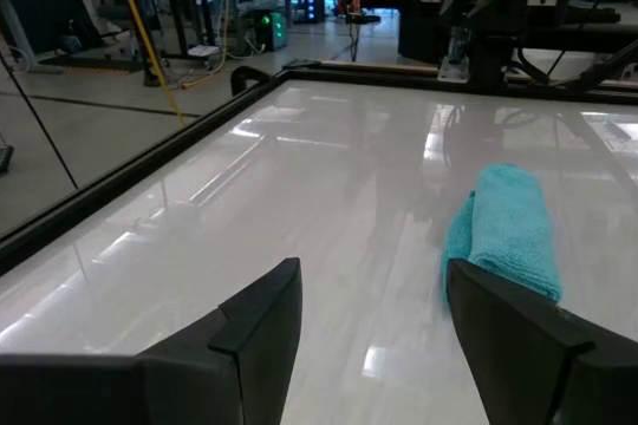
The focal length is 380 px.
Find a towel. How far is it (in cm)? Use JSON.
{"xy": [499, 235], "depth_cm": 26.2}
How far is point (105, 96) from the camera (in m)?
3.199
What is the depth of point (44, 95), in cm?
321.9
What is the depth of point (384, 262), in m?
0.316
